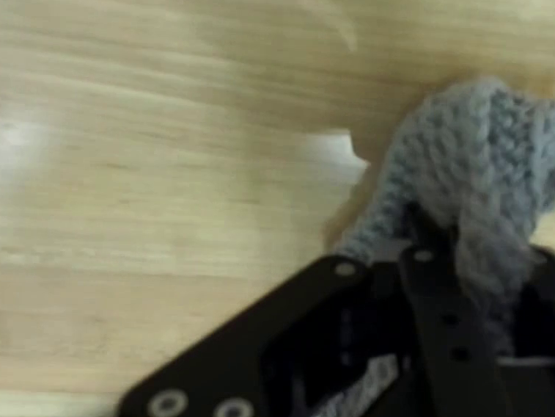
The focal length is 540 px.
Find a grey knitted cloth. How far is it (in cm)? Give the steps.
Pixel: (491, 147)
Endpoints: (389, 148), (535, 226)
Apparent size = sqrt((535 - 389)^2 + (226 - 148)^2) = 166 px
Real size ≈ 4.3 cm
Depth = focal length * real size / apparent size = 540 * 4.3 / 166 = 14.0 cm
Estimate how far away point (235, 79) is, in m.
0.140
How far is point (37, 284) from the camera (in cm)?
18.4
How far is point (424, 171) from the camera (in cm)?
14.1
